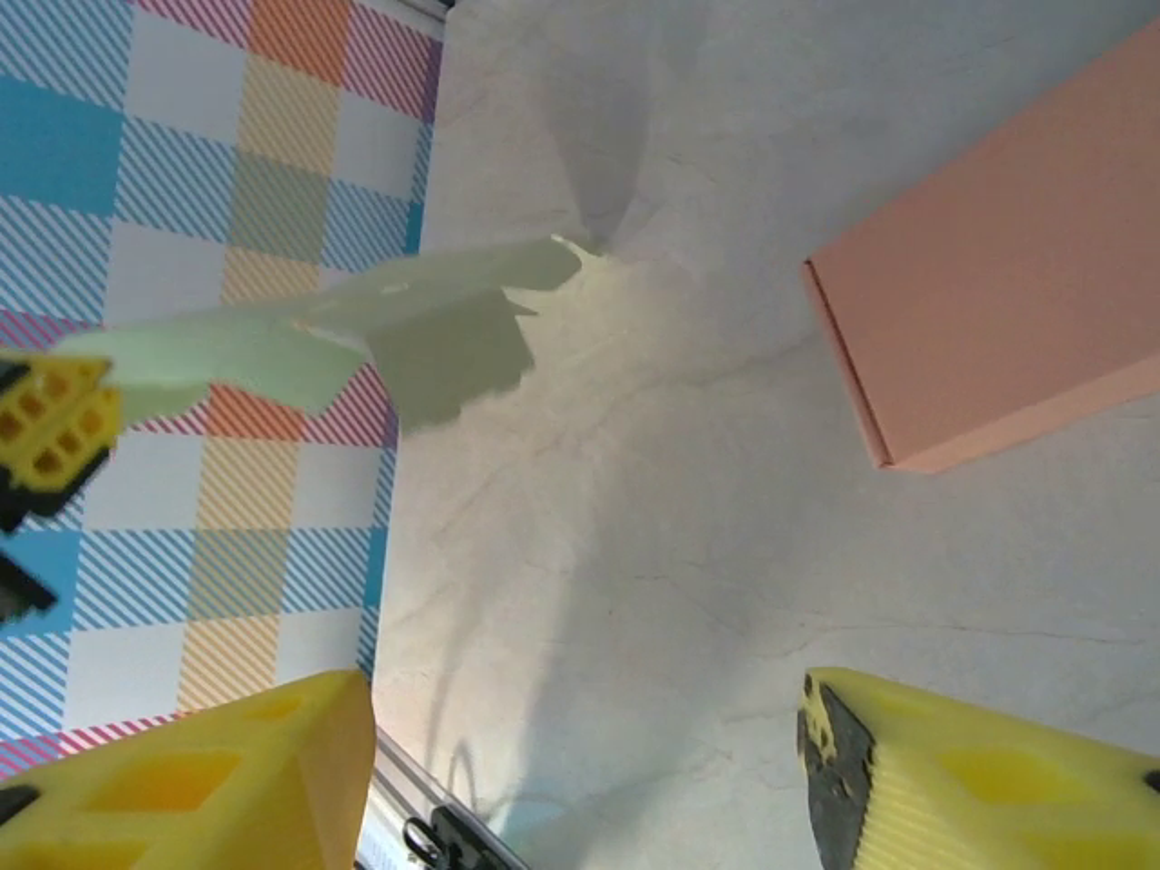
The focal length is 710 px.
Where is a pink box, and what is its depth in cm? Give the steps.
Location: (988, 309)
Edge pixels: (980, 146), (1082, 413)
Span in the image = sqrt((1082 - 980)^2 + (413 - 146)^2) = 286 px
True span ≈ 10.7 cm
Distance = focal length * true span / span in the image = 710 * 10.7 / 286 = 26.6 cm
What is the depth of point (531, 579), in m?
0.526
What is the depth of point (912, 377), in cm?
28.1
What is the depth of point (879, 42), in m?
0.346
